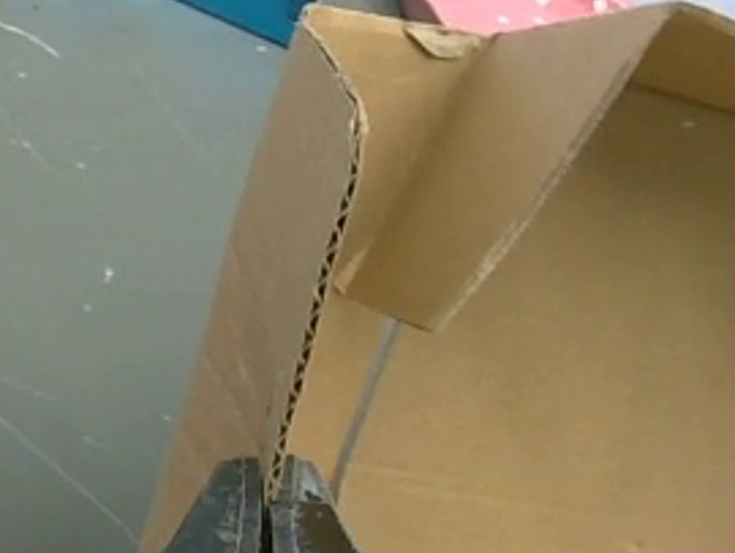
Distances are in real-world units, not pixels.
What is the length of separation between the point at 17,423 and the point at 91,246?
83 millimetres

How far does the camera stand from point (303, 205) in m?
0.14

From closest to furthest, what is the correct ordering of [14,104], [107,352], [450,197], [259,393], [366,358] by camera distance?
[259,393] → [450,197] → [366,358] → [107,352] → [14,104]

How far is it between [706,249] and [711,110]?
0.03 metres

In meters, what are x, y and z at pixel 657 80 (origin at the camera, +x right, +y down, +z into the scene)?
(0.055, -0.037, 0.215)

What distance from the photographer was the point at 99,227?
0.37 meters

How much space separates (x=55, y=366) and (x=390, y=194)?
0.17 metres

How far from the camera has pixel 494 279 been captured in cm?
23.4

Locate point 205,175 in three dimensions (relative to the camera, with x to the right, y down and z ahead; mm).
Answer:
(-64, -39, 419)

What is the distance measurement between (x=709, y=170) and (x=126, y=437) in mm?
177

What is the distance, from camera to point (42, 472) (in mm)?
289

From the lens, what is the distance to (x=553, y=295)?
0.785 feet

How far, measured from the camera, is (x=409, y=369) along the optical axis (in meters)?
0.23

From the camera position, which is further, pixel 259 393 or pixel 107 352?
pixel 107 352

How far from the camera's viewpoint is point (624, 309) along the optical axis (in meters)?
0.24

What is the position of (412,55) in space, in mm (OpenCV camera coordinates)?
(7, -36, 180)

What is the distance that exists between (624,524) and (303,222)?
0.15 metres

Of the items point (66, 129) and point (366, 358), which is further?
point (66, 129)

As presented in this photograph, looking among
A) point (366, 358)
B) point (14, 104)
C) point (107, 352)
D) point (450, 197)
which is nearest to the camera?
point (450, 197)

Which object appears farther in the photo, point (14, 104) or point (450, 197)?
point (14, 104)

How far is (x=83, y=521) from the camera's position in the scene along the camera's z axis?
0.933ft

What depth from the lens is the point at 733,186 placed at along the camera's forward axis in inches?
9.40

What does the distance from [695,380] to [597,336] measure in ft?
0.09
